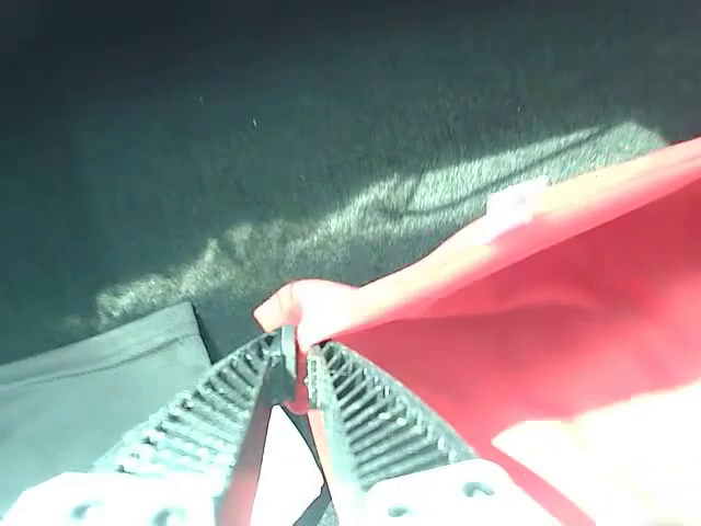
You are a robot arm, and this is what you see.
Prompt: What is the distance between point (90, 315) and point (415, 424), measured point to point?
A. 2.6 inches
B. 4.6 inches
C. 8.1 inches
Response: C. 8.1 inches

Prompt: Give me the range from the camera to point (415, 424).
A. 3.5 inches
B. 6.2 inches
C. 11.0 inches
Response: A. 3.5 inches

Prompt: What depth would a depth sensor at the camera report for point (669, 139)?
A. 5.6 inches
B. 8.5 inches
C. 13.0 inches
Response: B. 8.5 inches

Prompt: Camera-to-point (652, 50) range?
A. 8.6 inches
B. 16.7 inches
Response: A. 8.6 inches

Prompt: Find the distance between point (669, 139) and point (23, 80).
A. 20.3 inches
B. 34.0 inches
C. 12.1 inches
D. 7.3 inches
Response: C. 12.1 inches

